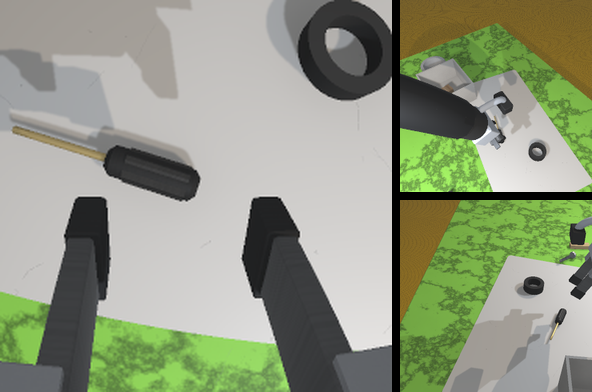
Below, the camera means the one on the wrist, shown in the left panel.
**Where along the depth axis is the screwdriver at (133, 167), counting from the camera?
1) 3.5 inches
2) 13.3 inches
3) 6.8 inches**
3

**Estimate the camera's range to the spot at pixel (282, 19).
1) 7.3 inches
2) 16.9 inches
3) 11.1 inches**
1

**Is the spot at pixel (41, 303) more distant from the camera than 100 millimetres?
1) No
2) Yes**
2

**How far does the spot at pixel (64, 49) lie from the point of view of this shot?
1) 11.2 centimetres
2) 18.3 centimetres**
2

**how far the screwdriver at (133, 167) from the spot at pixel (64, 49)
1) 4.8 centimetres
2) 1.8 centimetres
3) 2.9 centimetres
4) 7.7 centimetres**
4

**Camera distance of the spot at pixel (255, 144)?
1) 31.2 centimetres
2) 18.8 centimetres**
2

